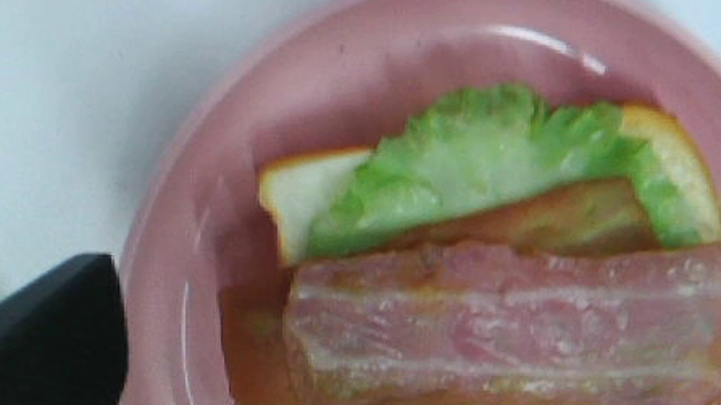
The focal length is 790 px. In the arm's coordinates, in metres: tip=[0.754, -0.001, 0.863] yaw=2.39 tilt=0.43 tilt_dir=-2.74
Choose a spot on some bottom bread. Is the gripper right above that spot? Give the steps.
Bottom bread: at (295, 196)
Spot straight below the gripper: (353, 219)
Gap right in the picture ~ -0.015 m
Gap up in the picture ~ 0.006 m
Picture right, in the arm's axes = (cos(yaw), sin(yaw)) = (cos(2.39), sin(2.39)) = (-0.731, 0.683)
Picture up, in the arm's axes = (-sin(yaw), cos(yaw)) = (-0.683, -0.731)
Move = gap right * picture right + gap up * picture up = -0.015 * (-0.731, 0.683) + 0.006 * (-0.683, -0.731) = (0.007, -0.015) m
New position = tip + move = (0.754, -0.001) + (0.007, -0.015) = (0.761, -0.016) m
Length of the move = sqrt(0.007**2 + (-0.015)**2) = 0.017 m
Lined up (within 0.02 m)? 0.017 < 0.02, so yes
